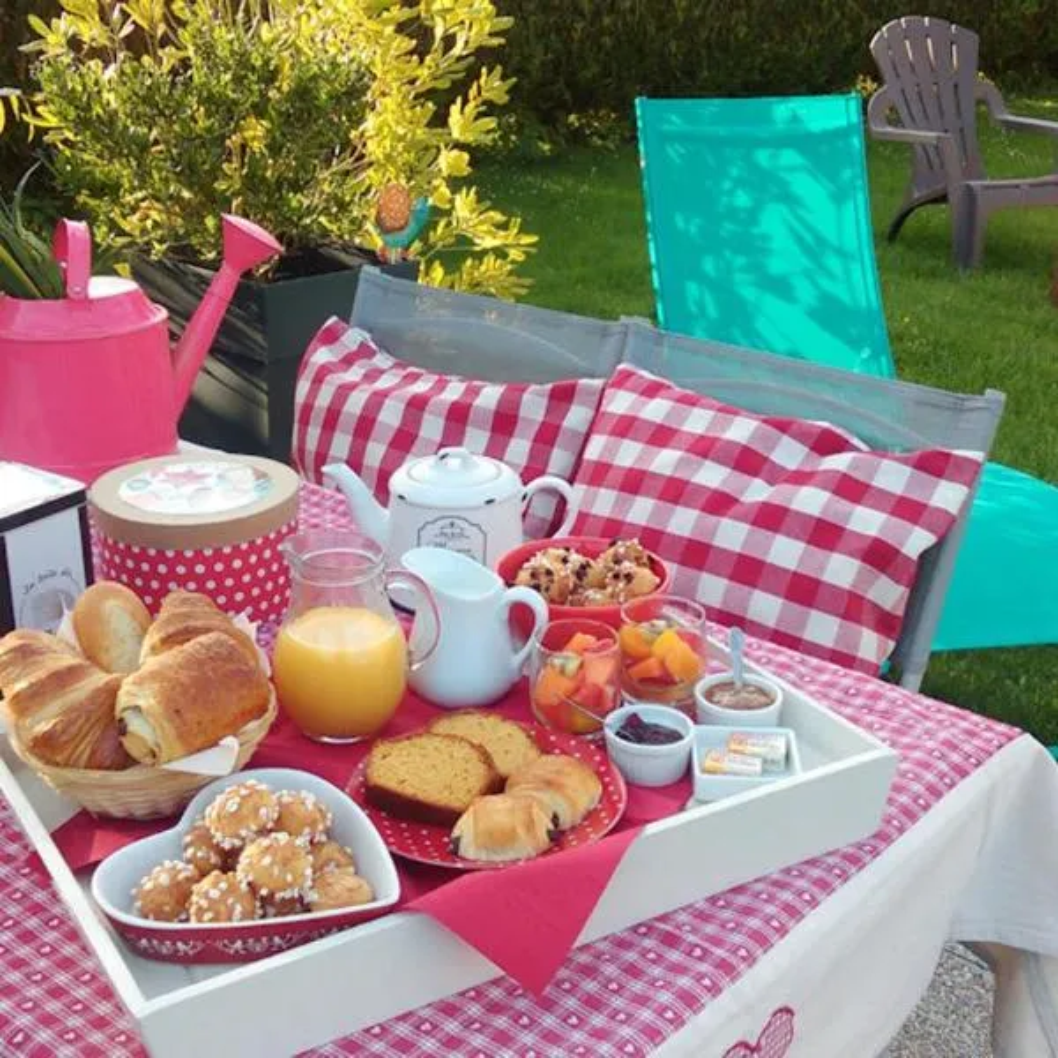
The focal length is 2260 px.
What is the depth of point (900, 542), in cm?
229.3
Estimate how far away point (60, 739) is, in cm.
172.6
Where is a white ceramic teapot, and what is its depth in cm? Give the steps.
Position in the image: (448, 505)
Opposite edges: (350, 503), (572, 506)
Size in pixels = √((572 - 350)² + (506 - 503)²) = 222 px
True size ≈ 21.0 cm
Distance from the camera = focal length · true size / size in pixels = 2260 · 21.0 / 222 = 213.8 cm
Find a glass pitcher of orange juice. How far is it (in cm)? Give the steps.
Position in the image: (344, 637)
Opposite edges: (342, 529), (344, 741)
Size in pixels = √((344 - 342)² + (741 - 529)²) = 212 px
True size ≈ 17.7 cm
Distance from the camera = focal length · true size / size in pixels = 2260 · 17.7 / 212 = 188.7 cm
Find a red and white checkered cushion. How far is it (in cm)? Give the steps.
Position in the image: (771, 515)
Opposite edges: (588, 445), (916, 568)
Size in pixels = √((916 - 588)² + (568 - 445)²) = 350 px
True size ≈ 36.6 cm
Distance from the camera = focal length · true size / size in pixels = 2260 · 36.6 / 350 = 236.3 cm
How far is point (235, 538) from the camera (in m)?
2.073
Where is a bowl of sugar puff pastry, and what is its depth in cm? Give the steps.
Position in the image: (247, 873)
Opposite edges: (99, 905), (381, 841)
Size in pixels = √((381 - 99)² + (905 - 841)²) = 289 px
True size ≈ 21.1 cm
Distance from the camera = focal length · true size / size in pixels = 2260 · 21.1 / 289 = 165.0 cm
